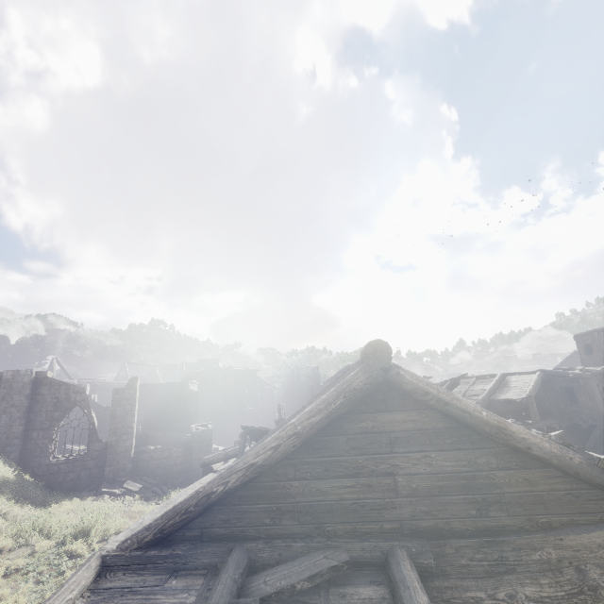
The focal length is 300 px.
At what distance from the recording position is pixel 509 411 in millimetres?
19031

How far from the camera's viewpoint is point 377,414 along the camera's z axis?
4.70 m

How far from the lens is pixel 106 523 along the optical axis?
12.9 m

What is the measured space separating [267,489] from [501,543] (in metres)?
3.35

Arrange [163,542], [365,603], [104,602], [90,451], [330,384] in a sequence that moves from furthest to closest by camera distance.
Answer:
[90,451], [330,384], [163,542], [104,602], [365,603]

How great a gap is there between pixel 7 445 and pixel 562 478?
2321cm

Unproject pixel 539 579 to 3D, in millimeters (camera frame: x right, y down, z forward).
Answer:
(3088, 3617, 3930)

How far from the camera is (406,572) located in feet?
12.2

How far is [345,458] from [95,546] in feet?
35.8

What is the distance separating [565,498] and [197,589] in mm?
5203

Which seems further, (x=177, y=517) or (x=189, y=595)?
(x=177, y=517)

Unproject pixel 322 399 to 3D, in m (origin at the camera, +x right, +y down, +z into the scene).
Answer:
(0.32, 1.53, 4.72)

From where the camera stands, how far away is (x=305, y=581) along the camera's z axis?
3.75 m

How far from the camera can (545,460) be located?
14.1 feet

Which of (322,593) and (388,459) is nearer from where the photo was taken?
(322,593)

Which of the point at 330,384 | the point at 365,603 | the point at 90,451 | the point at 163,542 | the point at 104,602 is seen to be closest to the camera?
the point at 365,603

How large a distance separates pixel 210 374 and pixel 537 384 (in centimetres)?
3624

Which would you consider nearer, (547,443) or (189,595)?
(189,595)

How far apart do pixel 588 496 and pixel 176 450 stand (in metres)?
20.5

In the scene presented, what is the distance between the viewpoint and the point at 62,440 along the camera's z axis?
28.1 meters

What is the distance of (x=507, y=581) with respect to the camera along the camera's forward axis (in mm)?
3973

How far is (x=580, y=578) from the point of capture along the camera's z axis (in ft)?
12.7

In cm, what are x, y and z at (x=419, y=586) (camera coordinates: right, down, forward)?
(137, 333, 353)
